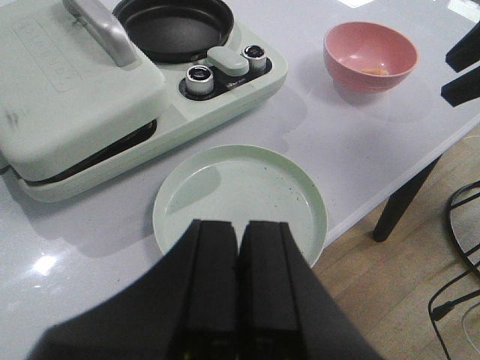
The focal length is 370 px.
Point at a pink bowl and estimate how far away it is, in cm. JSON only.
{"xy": [369, 56], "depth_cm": 58.0}
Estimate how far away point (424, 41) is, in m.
0.66
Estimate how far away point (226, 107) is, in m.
0.44
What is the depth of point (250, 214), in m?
0.41
